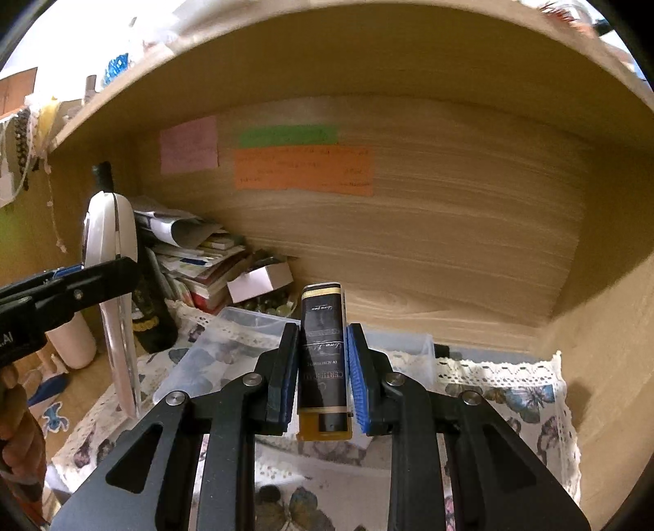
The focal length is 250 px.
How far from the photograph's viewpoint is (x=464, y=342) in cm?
34.7

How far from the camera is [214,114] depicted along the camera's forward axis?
30.4 cm

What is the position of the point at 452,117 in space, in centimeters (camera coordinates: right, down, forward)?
(15.0, -17.5, 21.8)

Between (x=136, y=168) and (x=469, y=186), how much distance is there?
587 millimetres

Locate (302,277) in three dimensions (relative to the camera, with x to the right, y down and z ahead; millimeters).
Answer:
(-28, 10, 391)

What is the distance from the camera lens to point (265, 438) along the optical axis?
220 millimetres

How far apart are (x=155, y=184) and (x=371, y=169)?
40.7 cm

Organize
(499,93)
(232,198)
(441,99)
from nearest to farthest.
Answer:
(499,93) < (441,99) < (232,198)

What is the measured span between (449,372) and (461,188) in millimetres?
234

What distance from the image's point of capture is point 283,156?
12.21 inches

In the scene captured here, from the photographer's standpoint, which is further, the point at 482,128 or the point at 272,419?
the point at 482,128

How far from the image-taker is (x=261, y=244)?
1.276 feet

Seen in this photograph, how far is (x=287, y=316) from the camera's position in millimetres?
345

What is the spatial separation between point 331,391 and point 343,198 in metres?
0.262

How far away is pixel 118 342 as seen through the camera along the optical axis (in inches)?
4.13

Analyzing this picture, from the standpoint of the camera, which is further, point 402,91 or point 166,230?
point 166,230

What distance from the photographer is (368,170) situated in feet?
0.939
